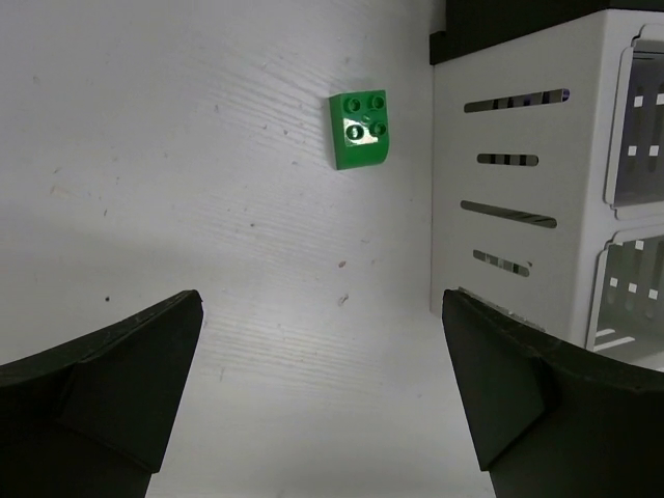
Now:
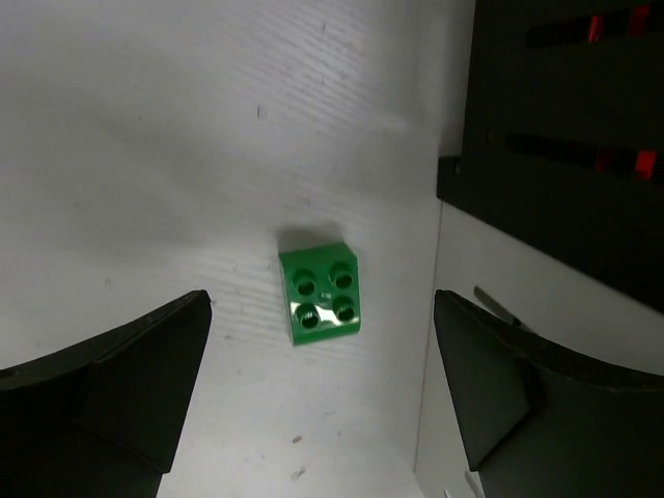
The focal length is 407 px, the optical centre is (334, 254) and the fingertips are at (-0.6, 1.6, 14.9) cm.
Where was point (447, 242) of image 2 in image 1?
[440, 92]
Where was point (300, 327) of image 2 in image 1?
[350, 139]
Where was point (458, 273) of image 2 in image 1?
[450, 105]
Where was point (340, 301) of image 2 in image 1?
[377, 122]
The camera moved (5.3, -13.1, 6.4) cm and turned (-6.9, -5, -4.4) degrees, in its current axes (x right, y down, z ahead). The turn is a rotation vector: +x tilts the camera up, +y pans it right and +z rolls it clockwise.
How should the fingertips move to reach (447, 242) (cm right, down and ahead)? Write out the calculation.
In image 1: (440, 92)
Lens distortion: small
Corrected for the turn = (440, 92) rotated by (6.9, 5, 4.4) degrees = (502, 37)
Parallax in y = 37 - 242 = -205 px
Pixels from centre = 37 - 254 = -217 px
Depth = (focal length × move down - pixels from centre × move ahead) / parallax = (407 × (-13.1) - (-217) × 6.4) / (-205) = (-5331.7 - (-1388.8)) / (-205) = -3942.9 / (-205) = 19.2 cm
Right of the camera = (x - centre x) × depth / focal length = (447 - 334) × 19.2 / 407 = 5.3 cm
Down from the camera = (y - centre y) × depth / focal length = (242 - 254) × 19.2 / 407 = -0.6 cm
Offset = (right, down, depth) - fingertips = (5.3, -0.6, 19.2) - (-0.6, 1.6, 14.9) = (5.9, -2.2, 4.3) cm
Would the fingertips close on that exact spot? no
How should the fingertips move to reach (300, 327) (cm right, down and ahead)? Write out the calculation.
In image 1: (350, 139)
Lens distortion: small
Corrected for the turn = (350, 139) rotated by (6.9, 5, 4.4) degrees = (398, 86)
Parallax in y = 86 - 327 = -241 px
Pixels from centre = 86 - 254 = -168 px
Depth = (focal length × move down - pixels from centre × move ahead) / parallax = (407 × (-13.1) - (-168) × 6.4) / (-241) = (-5331.7 - (-1075.2)) / (-241) = -4256.5 / (-241) = 17.7 cm
Right of the camera = (x - centre x) × depth / focal length = (300 - 334) × 17.7 / 407 = -1.5 cm
Down from the camera = (y - centre y) × depth / focal length = (327 - 254) × 17.7 / 407 = 3.2 cm
Offset = (right, down, depth) - fingertips = (-1.5, 3.2, 17.7) - (-0.6, 1.6, 14.9) = (-0.9, 1.6, 2.8) cm
Would the fingertips close on that exact spot? no
